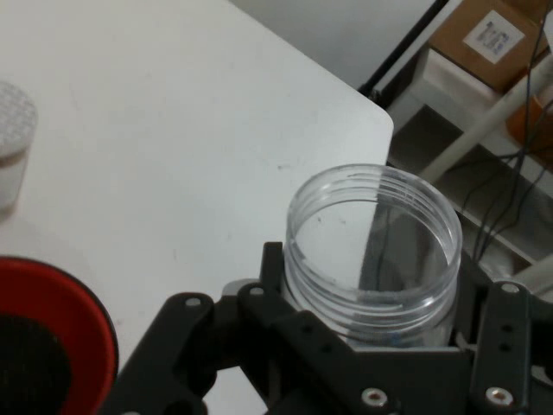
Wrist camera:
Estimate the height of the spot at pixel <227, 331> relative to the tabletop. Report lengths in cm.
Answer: 32.1
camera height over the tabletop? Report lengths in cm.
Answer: 44.5
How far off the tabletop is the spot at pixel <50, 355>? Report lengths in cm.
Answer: 2.1
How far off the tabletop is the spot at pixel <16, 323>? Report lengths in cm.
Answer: 1.9
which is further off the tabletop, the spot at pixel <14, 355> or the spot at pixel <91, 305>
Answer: spot at pixel <91, 305>
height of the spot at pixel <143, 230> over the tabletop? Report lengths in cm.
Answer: 0.0
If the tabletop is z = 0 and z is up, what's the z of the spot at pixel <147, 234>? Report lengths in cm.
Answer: 0.0
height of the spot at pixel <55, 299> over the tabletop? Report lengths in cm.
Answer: 4.2
